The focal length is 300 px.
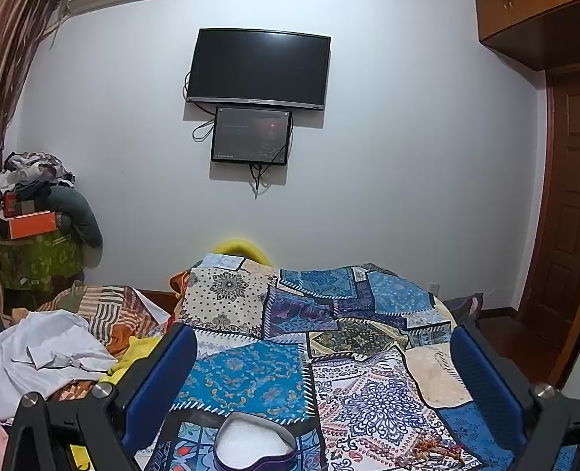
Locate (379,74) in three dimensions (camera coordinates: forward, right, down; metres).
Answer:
(1.532, 0.499, -0.941)

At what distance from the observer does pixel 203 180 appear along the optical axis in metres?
1.59

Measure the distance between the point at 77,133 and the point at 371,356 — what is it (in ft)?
6.33

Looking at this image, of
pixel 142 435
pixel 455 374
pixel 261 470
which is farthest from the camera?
pixel 455 374

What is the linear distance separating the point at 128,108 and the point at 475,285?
2552mm

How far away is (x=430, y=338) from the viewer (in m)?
0.71

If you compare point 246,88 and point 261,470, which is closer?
point 261,470

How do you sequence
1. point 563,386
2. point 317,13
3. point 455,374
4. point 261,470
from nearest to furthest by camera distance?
point 261,470, point 455,374, point 563,386, point 317,13

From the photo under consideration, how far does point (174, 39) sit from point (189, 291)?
1481 millimetres

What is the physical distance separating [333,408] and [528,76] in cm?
261.7

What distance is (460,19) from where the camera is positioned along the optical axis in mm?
1463

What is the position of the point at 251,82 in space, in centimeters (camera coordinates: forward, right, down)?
(143.0, -21.6, -79.1)

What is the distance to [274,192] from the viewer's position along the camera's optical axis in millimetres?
1634

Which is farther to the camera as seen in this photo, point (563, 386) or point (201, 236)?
point (201, 236)

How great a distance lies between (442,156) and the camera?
5.436 ft

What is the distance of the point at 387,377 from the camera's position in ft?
1.38

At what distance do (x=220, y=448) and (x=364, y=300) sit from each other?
690 mm

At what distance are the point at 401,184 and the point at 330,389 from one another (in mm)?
1471

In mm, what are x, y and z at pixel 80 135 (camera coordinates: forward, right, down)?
(1453, -1298, -602)

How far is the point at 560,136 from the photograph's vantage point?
1427mm

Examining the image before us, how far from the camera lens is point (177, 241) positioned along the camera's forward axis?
164.1 centimetres

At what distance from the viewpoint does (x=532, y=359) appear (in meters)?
1.35

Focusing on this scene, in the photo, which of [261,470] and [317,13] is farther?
[317,13]
